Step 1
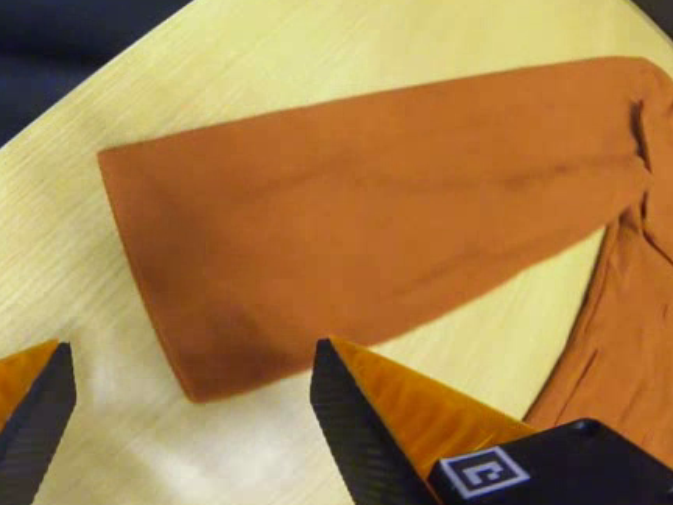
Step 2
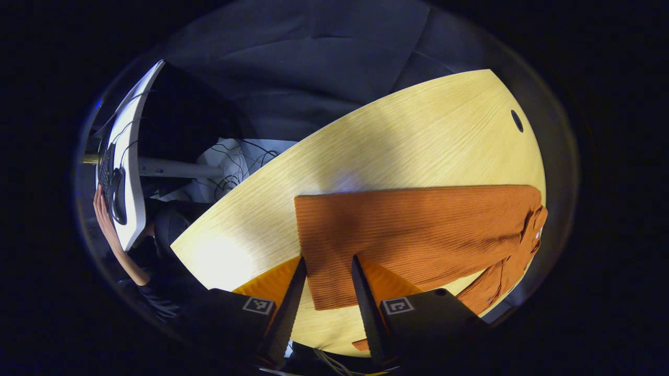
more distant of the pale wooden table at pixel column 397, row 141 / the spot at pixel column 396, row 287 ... pale wooden table at pixel column 397, row 141
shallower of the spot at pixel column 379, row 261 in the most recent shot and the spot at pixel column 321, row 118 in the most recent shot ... spot at pixel column 379, row 261 in the most recent shot
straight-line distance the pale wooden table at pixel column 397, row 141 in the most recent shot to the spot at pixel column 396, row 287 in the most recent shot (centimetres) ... 12.5
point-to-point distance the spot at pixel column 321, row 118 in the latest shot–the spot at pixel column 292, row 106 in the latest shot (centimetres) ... 15.2
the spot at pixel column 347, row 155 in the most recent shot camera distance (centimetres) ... 12.8
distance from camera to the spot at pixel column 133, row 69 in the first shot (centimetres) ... 21.3
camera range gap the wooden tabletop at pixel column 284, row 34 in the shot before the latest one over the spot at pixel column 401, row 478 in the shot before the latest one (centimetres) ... 15.9
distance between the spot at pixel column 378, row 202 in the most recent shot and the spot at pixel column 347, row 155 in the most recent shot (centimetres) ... 4.9
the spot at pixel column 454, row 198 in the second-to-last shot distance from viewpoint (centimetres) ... 26.4
